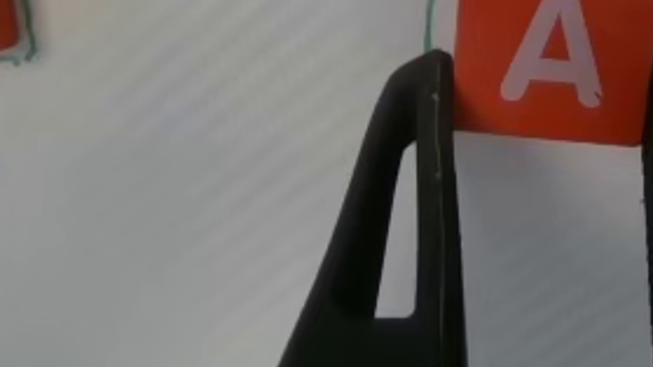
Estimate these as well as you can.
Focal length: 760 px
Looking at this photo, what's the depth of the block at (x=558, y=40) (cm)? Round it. Approx. 10 centimeters.
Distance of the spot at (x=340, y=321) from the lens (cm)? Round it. Approx. 8 centimeters.
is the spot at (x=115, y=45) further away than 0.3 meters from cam No.
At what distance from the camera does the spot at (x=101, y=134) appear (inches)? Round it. Approx. 6 inches.
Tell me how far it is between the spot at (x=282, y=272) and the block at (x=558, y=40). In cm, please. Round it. Approx. 7 centimeters.
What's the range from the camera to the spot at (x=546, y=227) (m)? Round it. Approx. 0.14 meters.
